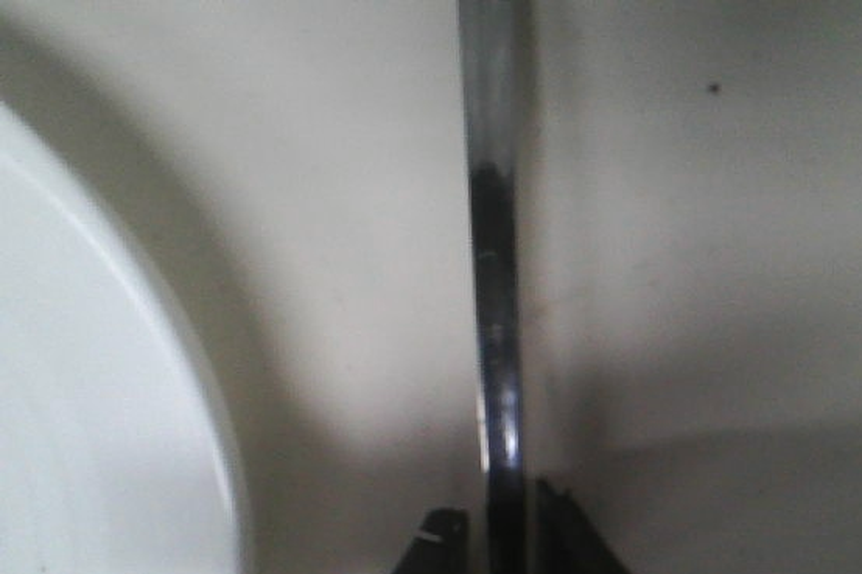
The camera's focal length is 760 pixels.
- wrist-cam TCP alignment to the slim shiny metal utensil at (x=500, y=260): Left by 2 millimetres; up by 43 millimetres
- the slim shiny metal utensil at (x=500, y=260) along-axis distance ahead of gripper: 18 millimetres
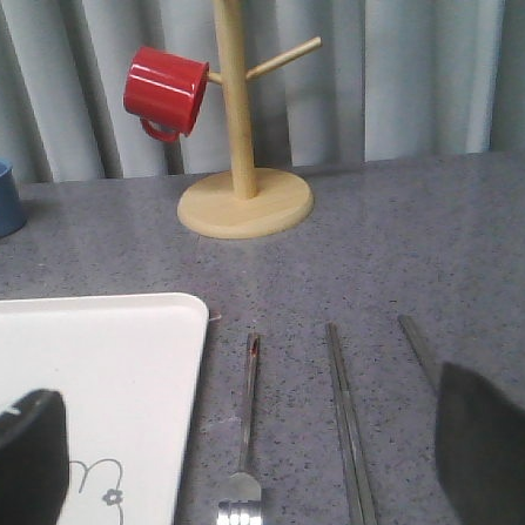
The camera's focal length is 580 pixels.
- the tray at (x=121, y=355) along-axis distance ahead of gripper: 295 millimetres
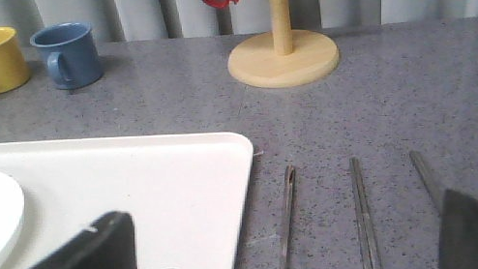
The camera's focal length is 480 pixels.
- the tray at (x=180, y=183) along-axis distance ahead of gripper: 296 millimetres
